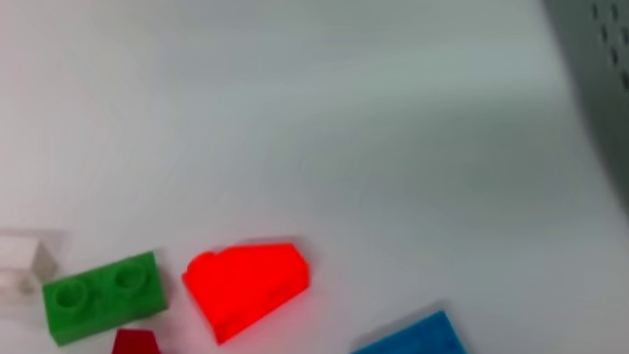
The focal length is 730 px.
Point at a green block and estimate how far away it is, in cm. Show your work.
Pixel: (93, 302)
Endpoints: (93, 269), (112, 327)
Size in pixels = sqrt((112 - 93)^2 + (327 - 269)^2) = 61 px
Actual size ≈ 1.7 cm
Distance from the camera = focal length * actual size / size in pixels = 730 * 1.7 / 61 = 20.3 cm
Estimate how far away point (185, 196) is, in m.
0.237
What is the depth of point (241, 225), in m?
0.232
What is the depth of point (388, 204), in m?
0.242
